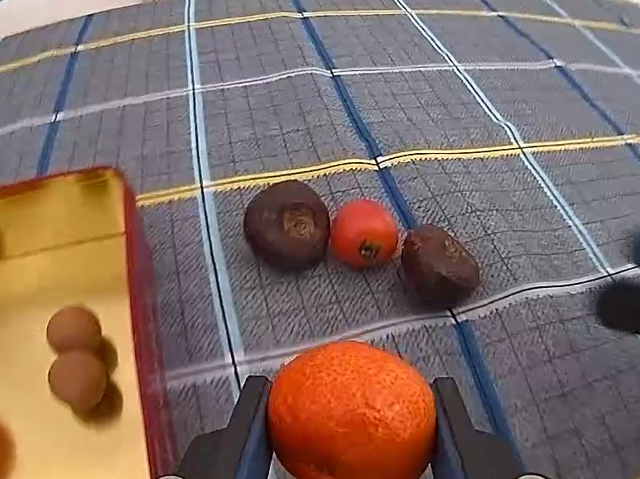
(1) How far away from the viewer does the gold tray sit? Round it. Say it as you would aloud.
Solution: Twenty-three centimetres
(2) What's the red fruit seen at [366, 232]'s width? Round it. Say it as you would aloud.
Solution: Three centimetres
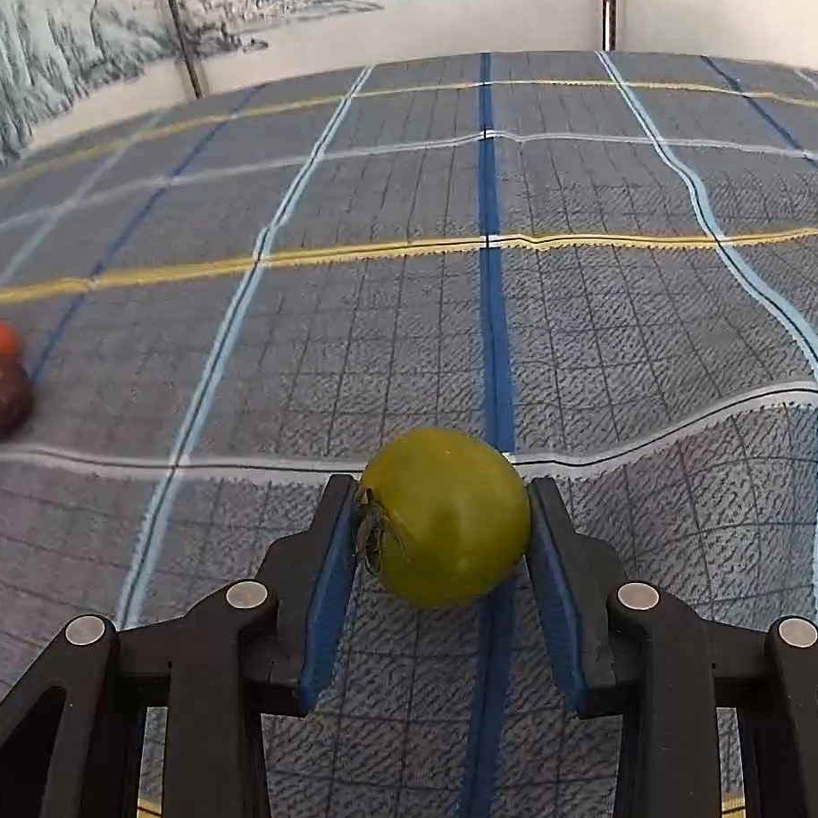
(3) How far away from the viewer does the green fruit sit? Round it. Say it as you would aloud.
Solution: Ten centimetres
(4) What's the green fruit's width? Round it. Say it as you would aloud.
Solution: Three centimetres
